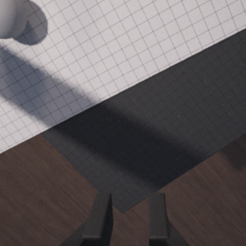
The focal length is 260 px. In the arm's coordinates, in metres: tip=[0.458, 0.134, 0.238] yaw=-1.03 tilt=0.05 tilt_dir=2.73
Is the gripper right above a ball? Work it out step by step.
Ball: at (0, 14)
Spot straight below the gripper: (147, 107)
Gap right in the picture ~ -0.120 m
Gap up in the picture ~ 0.097 m
Picture right, in the arm's axes = (cos(yaw), sin(yaw)) = (cos(-1.03), sin(-1.03)) = (0.515, -0.857)
Picture up, in the arm's axes = (-sin(yaw), cos(yaw)) = (0.857, 0.515)
Move = gap right * picture right + gap up * picture up = -0.120 * (0.515, -0.857) + 0.097 * (0.857, 0.515) = (0.021, 0.153) m
New position = tip + move = (0.458, 0.134) + (0.021, 0.153) = (0.479, 0.287) m
Length of the move = sqrt(0.021**2 + 0.153**2) = 0.154 m
Lined up (within 0.02 m)? 0.154 >= 0.02, so no
